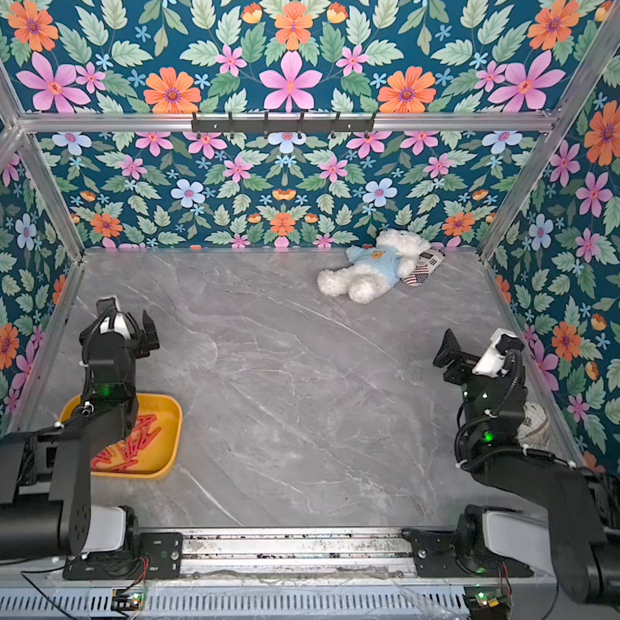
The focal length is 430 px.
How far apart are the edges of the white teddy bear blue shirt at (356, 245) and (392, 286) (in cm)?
16.0
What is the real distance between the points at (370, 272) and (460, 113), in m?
0.406
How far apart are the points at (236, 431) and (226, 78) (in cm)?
73.6
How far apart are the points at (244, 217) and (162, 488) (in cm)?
69.7
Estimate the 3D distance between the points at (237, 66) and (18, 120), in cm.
49.2
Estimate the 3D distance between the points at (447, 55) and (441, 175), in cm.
30.2
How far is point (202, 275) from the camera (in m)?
1.168
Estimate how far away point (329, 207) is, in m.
1.159
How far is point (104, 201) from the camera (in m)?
1.138
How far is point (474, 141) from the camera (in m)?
1.003
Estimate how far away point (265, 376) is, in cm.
98.1
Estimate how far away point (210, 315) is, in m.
1.089
